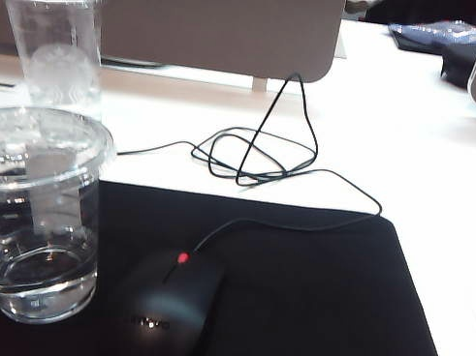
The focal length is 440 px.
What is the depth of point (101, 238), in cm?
34.1
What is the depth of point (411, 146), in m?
0.55
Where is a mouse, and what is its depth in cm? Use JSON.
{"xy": [159, 313], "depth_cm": 24.5}
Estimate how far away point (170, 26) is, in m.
0.64
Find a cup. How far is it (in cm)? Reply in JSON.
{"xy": [29, 222], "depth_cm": 21.8}
